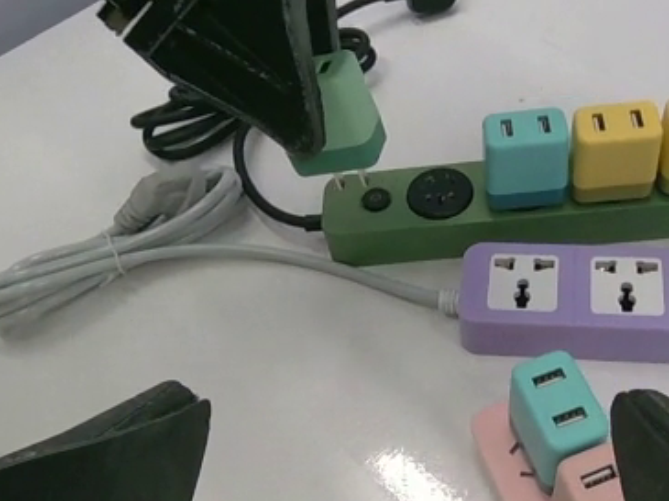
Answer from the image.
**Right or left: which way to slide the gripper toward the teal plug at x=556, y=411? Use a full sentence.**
In this image, the teal plug at x=556, y=411 sits on the gripper's right.

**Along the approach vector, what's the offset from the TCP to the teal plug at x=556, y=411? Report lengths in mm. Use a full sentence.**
Along the tool axis, the teal plug at x=556, y=411 sits beyond the tool tip by 61mm.

